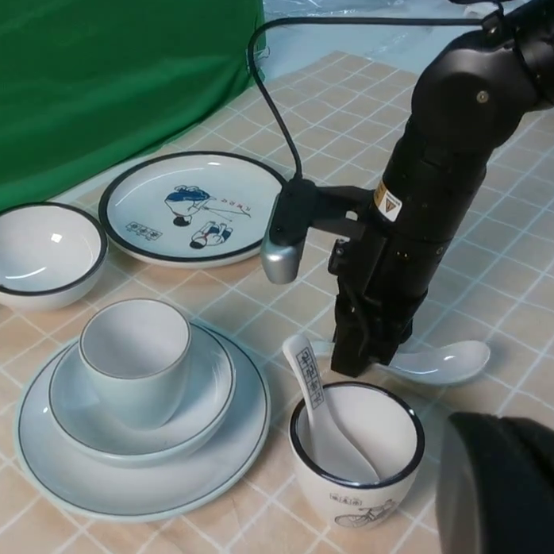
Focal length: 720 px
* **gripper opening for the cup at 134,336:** 68mm
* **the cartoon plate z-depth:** 710mm
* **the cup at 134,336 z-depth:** 492mm
